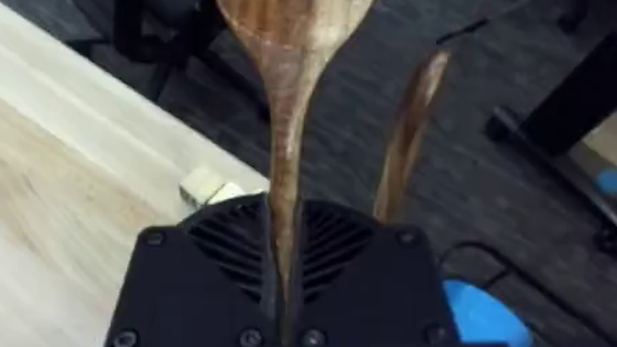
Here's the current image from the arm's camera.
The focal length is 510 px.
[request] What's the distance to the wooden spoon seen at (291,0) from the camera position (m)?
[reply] Approximately 0.190 metres.
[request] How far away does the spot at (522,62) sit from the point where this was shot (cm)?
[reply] Approximately 188.6 centimetres.
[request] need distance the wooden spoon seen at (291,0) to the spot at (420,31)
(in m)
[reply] Approximately 1.793 metres.
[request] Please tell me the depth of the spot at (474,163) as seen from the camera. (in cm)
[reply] Approximately 162.8 centimetres.
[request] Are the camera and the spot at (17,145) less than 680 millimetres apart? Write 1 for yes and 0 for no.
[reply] 1
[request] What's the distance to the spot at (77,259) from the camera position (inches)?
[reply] Approximately 16.6 inches.
